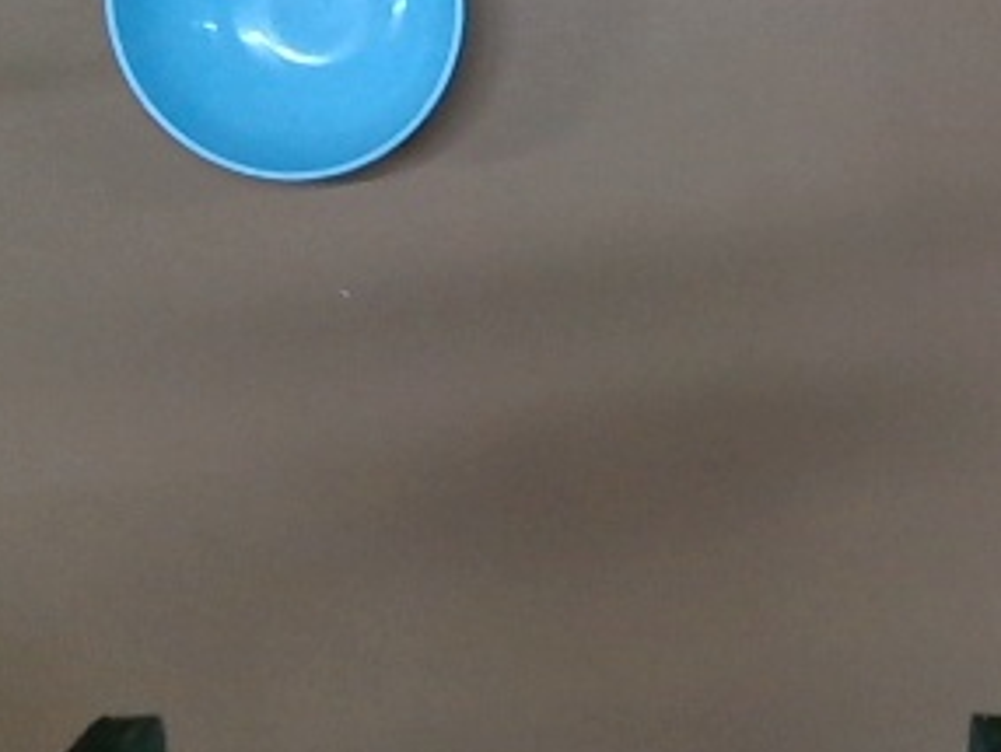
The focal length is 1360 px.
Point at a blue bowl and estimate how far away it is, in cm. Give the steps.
Location: (285, 8)
Opposite edges: (106, 1), (463, 1)
Apparent size = 463 − 106 = 357 px
True size ≈ 13.5 cm
Depth = focal length × true size ÷ apparent size = 1360 × 13.5 ÷ 357 = 51.4 cm
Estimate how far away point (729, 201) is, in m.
0.584
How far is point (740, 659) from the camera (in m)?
0.623
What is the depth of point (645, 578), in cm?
61.4
